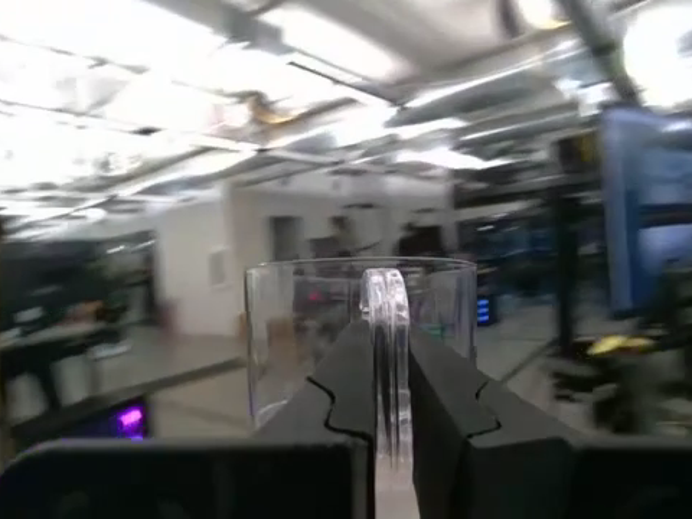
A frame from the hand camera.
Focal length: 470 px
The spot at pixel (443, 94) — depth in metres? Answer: 4.56m
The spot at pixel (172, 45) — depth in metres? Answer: 3.49m
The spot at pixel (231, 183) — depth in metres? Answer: 5.07m
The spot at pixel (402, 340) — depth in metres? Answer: 0.09m
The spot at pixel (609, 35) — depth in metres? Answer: 3.31m
